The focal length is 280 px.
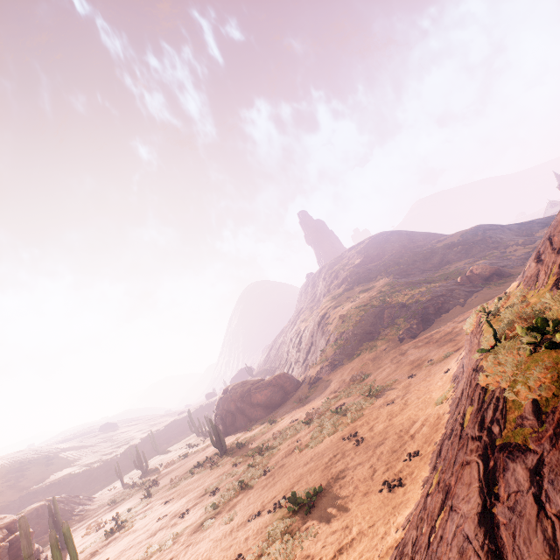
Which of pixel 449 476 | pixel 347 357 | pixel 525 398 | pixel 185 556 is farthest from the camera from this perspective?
pixel 347 357

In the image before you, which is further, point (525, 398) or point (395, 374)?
point (395, 374)

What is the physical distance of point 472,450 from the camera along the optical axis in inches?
163

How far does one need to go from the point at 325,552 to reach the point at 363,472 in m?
3.09

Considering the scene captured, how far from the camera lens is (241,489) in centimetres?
1362

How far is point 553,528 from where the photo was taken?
2719 millimetres

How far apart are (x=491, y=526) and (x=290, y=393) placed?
104ft

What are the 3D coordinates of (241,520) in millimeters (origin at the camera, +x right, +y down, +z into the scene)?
(-1465, 9034, 10531)

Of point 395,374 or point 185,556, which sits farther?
point 395,374

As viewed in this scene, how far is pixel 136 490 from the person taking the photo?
28266 mm

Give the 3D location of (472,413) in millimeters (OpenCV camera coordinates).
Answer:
(3306, 2297, 4820)

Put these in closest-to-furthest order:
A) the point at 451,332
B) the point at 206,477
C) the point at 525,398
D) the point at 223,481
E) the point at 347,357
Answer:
the point at 525,398, the point at 223,481, the point at 206,477, the point at 451,332, the point at 347,357

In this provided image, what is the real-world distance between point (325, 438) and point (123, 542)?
12116mm

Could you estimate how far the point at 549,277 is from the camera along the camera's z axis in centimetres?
766

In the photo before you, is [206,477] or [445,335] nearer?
[206,477]

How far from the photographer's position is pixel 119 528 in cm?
1775

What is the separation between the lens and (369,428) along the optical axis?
12648 millimetres

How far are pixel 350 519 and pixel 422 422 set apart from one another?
4580 mm

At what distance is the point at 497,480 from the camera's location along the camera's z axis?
3.39 meters

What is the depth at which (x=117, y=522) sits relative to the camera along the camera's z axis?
1814 cm

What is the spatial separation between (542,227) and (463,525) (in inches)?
2875

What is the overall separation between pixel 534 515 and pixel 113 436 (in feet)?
317

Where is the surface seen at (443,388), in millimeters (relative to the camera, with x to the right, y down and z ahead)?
(7117, 4751, 12211)
